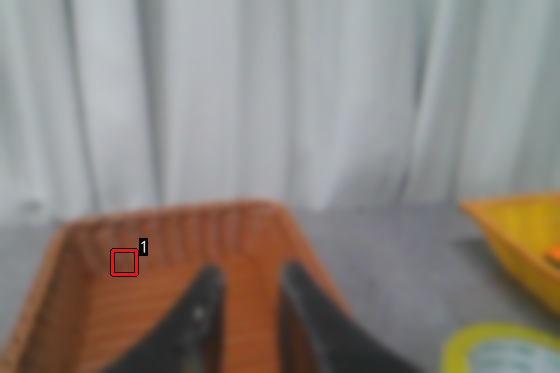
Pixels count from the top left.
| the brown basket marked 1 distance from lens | 51 cm |
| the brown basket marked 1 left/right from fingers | 13 cm left |
